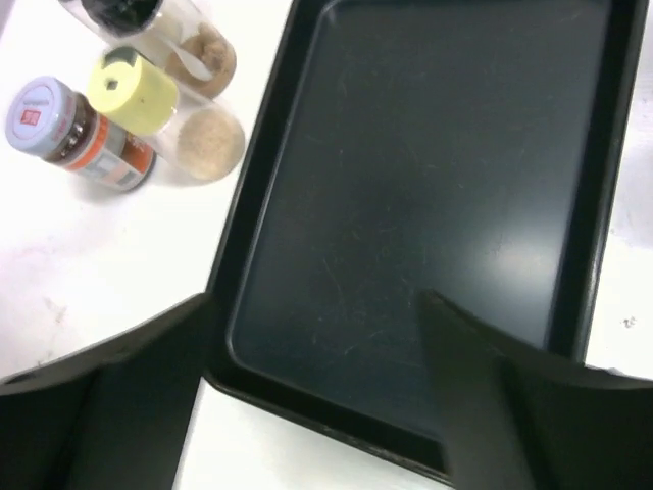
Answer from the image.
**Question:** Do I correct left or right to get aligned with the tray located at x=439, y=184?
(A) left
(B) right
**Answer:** B

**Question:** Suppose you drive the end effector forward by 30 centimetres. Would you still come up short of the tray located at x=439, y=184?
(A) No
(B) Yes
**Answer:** A

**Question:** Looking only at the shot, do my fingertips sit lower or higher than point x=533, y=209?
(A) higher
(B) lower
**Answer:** B

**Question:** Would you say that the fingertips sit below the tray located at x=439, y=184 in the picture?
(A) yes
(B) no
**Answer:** A

